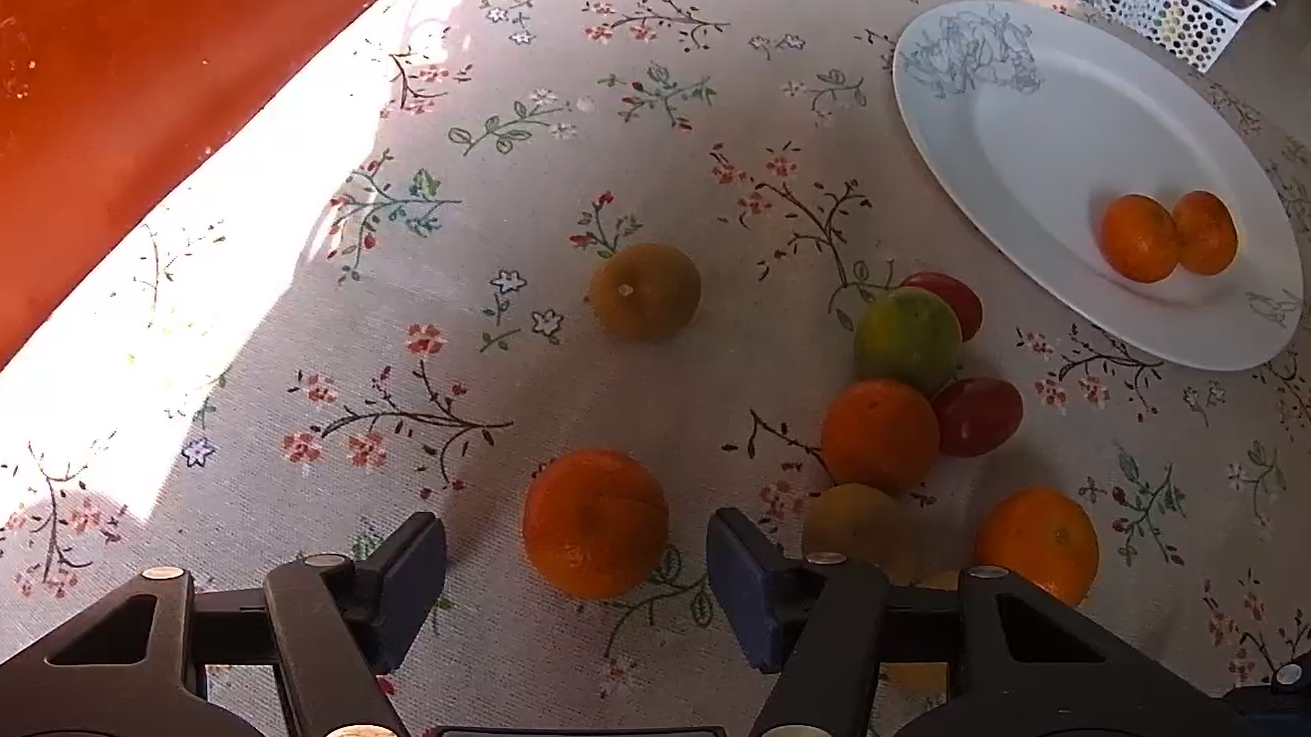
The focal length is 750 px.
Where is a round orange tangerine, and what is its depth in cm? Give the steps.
Location: (596, 522)
Endpoints: (595, 449), (595, 600)
Span in the image = 600 - 449 = 151 px
Real span ≈ 3.2 cm
Depth = focal length × real span / span in the image = 750 × 3.2 / 151 = 15.9 cm
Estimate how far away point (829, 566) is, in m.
0.103
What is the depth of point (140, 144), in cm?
22.7
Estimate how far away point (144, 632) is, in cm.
8.1
